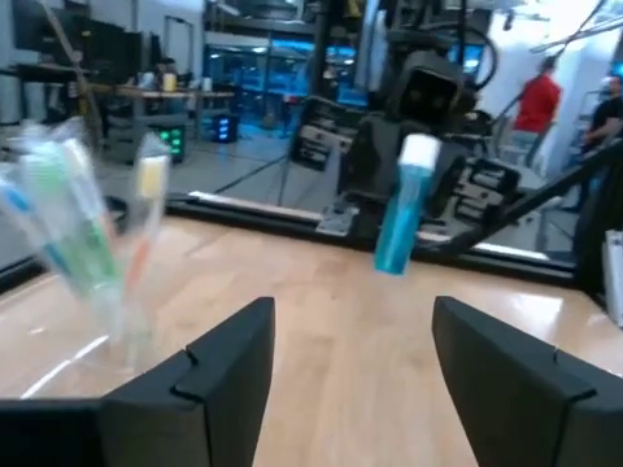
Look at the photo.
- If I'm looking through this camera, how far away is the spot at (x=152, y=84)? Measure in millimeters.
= 4372
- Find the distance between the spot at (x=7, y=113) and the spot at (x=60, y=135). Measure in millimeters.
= 4887
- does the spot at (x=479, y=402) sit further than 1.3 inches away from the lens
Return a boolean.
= True
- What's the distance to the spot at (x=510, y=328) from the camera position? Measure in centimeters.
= 8.4
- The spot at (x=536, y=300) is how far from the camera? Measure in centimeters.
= 60.2
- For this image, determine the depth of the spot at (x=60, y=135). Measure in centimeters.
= 32.2
